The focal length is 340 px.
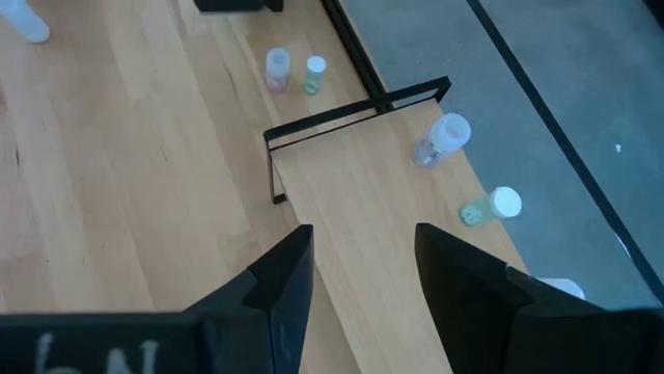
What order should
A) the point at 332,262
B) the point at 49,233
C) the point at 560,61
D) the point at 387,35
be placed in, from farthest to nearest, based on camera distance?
the point at 560,61
the point at 387,35
the point at 49,233
the point at 332,262

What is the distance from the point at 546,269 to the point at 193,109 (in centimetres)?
152.6

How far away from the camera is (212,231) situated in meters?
0.439

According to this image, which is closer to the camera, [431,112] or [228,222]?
[431,112]

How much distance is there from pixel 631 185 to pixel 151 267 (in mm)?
2069

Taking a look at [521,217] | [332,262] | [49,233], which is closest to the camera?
[332,262]

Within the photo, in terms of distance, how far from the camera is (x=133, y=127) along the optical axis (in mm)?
462

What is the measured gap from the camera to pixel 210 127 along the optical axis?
0.480m

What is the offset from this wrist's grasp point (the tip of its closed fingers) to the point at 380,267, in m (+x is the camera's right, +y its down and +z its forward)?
(0.036, 0.058, 0.205)

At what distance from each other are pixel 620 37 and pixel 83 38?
8.364 feet

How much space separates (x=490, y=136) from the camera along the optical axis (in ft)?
5.134

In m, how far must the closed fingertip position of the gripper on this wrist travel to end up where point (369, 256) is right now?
0.214

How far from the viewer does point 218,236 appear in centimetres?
43.8

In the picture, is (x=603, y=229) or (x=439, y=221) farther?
(x=603, y=229)

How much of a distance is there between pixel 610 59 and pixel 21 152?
2.493m

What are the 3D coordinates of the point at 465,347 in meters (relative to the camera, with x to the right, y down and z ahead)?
(0.030, 0.036, 0.075)

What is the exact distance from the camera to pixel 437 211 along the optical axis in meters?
0.340

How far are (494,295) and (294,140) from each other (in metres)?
0.306

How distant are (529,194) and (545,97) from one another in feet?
1.821

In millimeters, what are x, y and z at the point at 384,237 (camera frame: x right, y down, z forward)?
(52, 50, 324)

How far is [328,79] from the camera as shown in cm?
53.5

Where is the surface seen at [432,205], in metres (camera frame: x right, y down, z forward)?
(0.103, 0.020, 0.341)

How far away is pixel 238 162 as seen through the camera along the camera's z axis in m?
0.472

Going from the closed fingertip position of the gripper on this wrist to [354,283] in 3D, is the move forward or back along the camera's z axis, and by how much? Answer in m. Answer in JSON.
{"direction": "forward", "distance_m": 0.197}

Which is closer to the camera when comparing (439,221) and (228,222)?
(439,221)

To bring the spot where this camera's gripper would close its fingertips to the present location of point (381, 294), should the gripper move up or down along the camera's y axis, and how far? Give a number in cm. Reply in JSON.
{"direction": "down", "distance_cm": 8.1}

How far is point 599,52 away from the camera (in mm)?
1846
